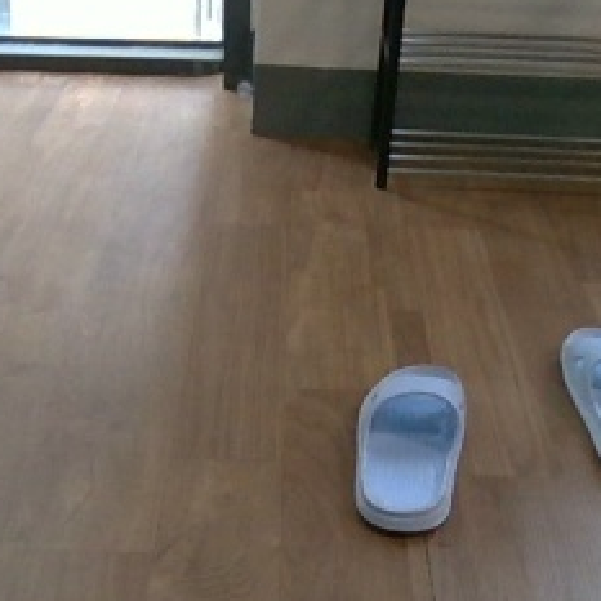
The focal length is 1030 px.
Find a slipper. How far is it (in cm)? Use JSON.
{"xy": [413, 416], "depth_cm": 95.8}
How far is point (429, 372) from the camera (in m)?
1.01
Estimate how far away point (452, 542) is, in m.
0.86
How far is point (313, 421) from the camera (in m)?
0.99
